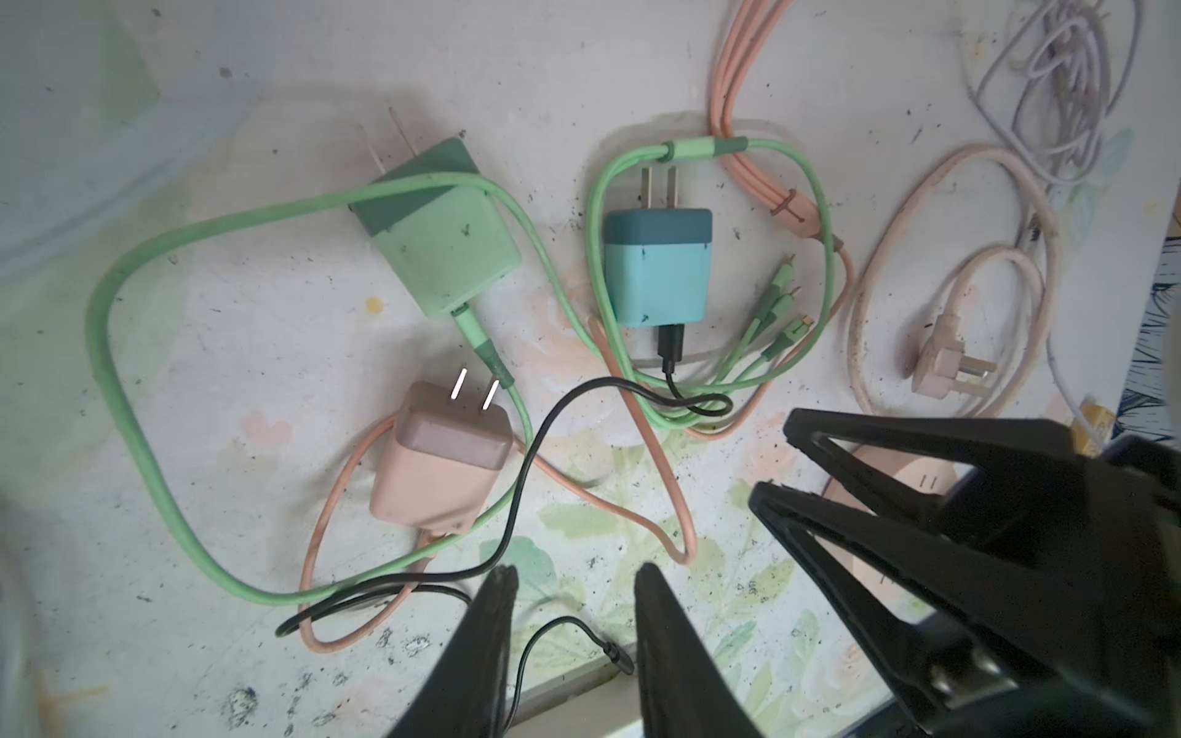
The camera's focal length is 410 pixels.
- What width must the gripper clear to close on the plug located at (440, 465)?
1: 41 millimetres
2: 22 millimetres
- 1: 41 millimetres
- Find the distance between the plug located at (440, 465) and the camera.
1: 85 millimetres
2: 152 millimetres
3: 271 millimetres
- 2: 152 millimetres
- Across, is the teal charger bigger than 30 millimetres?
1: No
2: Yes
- 2: Yes
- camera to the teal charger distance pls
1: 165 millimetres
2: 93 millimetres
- 1: 165 millimetres
